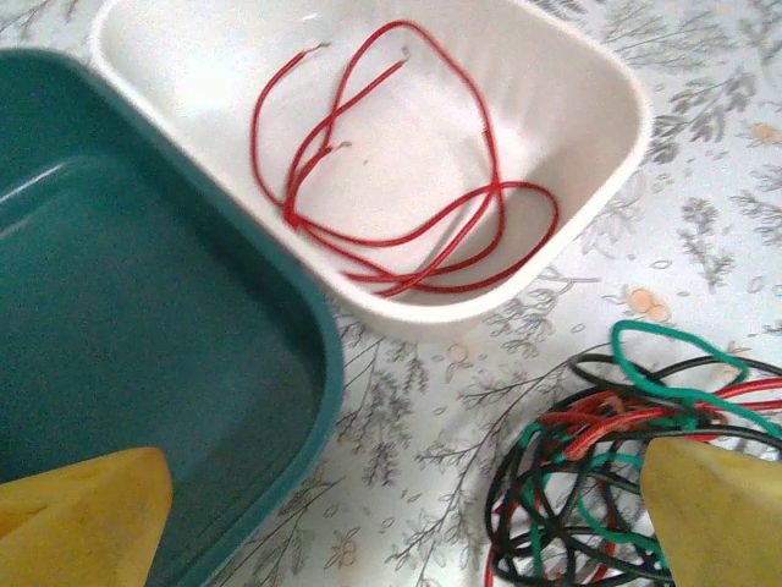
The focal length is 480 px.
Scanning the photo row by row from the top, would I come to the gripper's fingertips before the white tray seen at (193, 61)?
No.
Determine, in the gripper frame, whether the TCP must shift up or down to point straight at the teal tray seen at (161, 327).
To aim directly at the teal tray seen at (161, 327), the end effector must shift, in its own frame, down.
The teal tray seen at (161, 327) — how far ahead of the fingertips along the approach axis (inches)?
The teal tray seen at (161, 327) is 4.9 in ahead.
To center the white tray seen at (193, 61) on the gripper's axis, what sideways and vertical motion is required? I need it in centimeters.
In the gripper's own frame, pointing the fingers straight at the white tray seen at (193, 61) calls for a shift of 12.2 cm left and 7.4 cm up.
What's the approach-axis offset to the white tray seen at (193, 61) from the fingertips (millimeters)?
It's 241 mm.
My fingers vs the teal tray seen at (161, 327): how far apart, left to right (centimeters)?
From here, 11.3 cm left.
